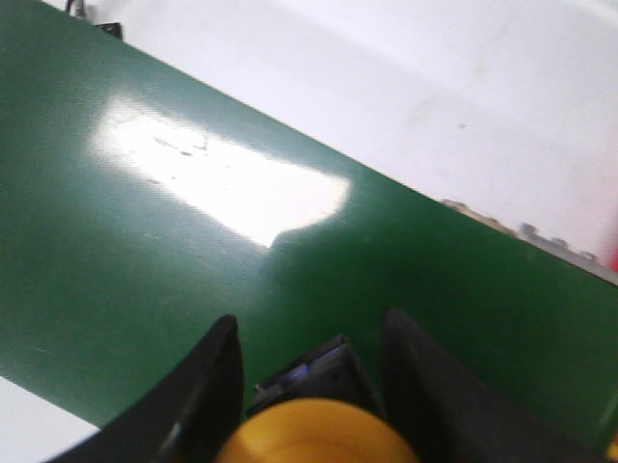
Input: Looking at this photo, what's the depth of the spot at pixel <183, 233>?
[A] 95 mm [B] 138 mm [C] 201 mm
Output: C
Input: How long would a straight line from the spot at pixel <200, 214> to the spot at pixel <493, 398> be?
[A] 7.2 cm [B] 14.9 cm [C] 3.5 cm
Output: B
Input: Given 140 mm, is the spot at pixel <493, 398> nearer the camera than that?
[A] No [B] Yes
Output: B
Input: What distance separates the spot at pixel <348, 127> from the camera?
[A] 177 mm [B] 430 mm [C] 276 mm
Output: C
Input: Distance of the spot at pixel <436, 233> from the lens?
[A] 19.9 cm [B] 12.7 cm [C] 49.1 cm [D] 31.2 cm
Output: A
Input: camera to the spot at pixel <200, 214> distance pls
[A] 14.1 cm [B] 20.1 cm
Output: B
